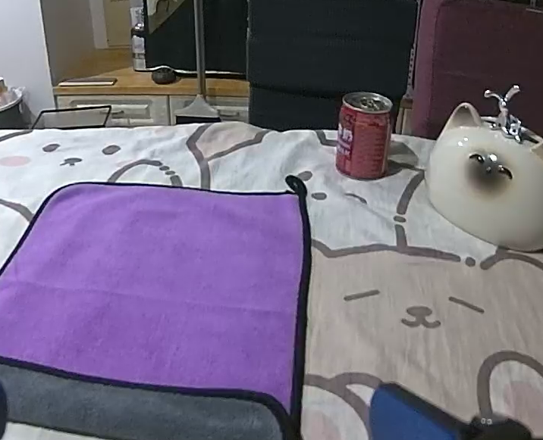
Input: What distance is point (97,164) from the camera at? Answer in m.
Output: ~0.68 m
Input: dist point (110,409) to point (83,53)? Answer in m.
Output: ~2.51 m
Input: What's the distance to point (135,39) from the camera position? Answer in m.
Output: ~2.31 m
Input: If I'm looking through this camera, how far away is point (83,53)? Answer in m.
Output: ~2.55 m
